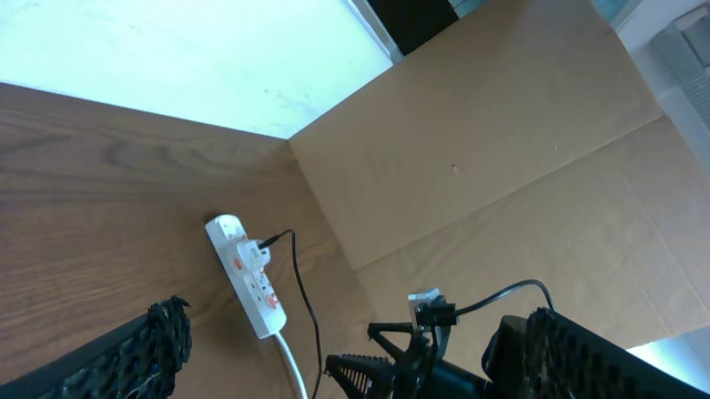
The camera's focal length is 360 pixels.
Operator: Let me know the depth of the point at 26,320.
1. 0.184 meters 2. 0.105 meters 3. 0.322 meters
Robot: 3
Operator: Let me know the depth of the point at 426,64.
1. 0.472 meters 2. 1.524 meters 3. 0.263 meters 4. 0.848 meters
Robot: 4
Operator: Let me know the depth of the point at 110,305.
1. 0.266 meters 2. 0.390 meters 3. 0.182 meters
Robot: 2
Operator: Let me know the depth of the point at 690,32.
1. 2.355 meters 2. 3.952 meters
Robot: 1
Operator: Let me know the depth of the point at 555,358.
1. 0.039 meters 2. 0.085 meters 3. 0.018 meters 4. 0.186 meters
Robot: 2
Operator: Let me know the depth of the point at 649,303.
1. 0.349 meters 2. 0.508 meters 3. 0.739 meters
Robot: 3
